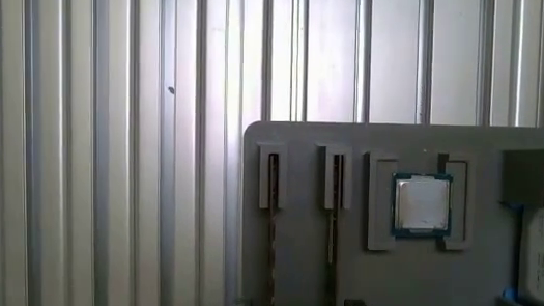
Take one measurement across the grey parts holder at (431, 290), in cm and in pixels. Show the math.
True size ≈ 16.9 cm
Opposite edges: (242, 270), (514, 275)
Size in the image = √((514 − 242)² + (275 − 270)²) = 272 px
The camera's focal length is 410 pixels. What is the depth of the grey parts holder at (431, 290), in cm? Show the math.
Depth = focal length × true size ÷ size in the image = 410 × 16.9 ÷ 272 = 25.5 cm
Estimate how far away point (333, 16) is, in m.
0.248
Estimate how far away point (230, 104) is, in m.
0.248
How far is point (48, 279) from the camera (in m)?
0.248
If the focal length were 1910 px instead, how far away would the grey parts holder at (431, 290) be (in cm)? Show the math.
Depth = focal length × true size ÷ size in the image = 1910 × 16.9 ÷ 272 = 118.7 cm
